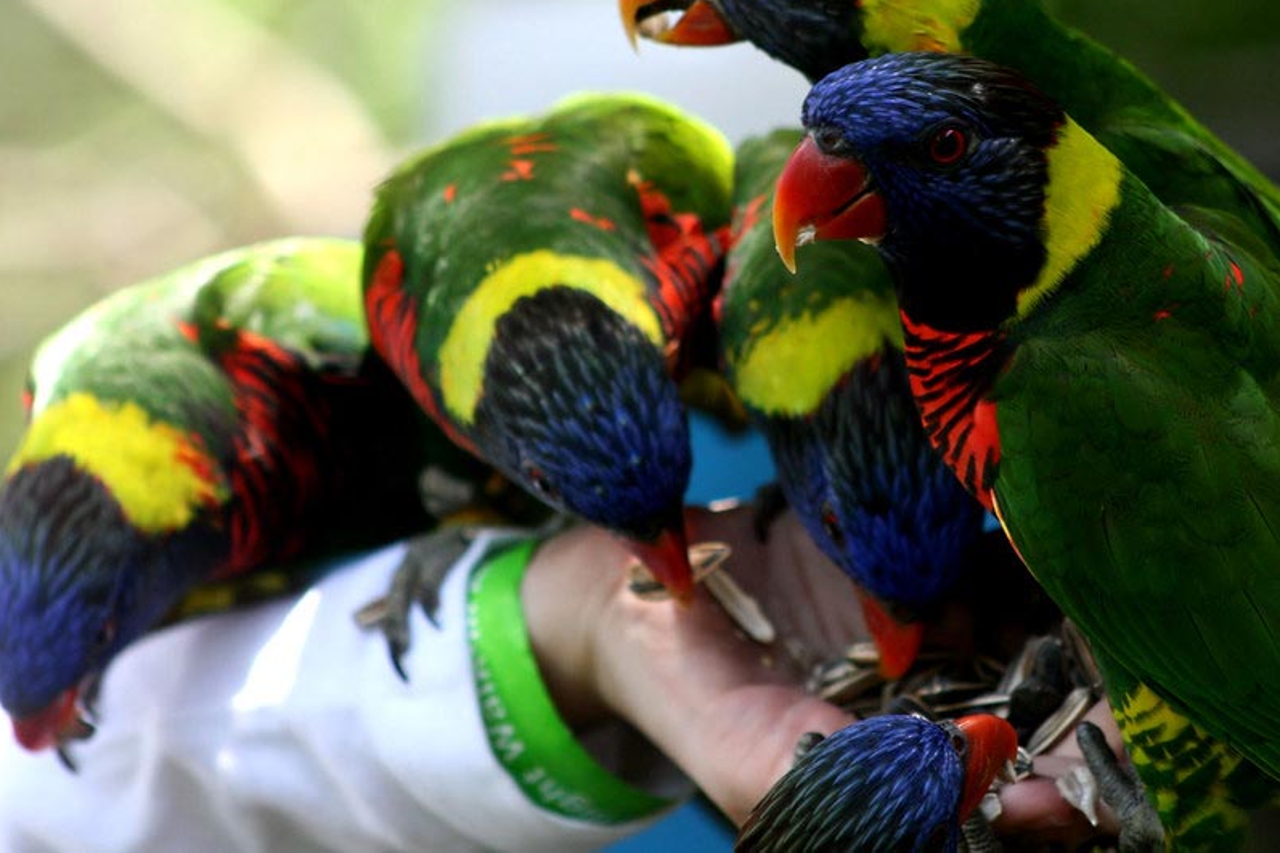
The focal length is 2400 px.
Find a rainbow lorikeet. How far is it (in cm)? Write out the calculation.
Location: (842, 416)
Endpoints: (739, 150), (917, 653)
Size in pixels = sqrt((917 - 739)^2 + (653 - 150)^2) = 534 px
Real size ≈ 10.0 cm
Distance = focal length * real size / size in pixels = 2400 * 10.0 / 534 = 44.9 cm
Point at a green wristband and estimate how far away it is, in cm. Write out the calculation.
Location: (534, 709)
Endpoints: (474, 574), (590, 821)
Size in pixels = sqrt((590 - 474)^2 + (821 - 574)^2) = 273 px
Real size ≈ 5.6 cm
Distance = focal length * real size / size in pixels = 2400 * 5.6 / 273 = 49.2 cm
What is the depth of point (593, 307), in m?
0.459
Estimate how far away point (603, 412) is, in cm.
44.9
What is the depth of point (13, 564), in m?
0.484
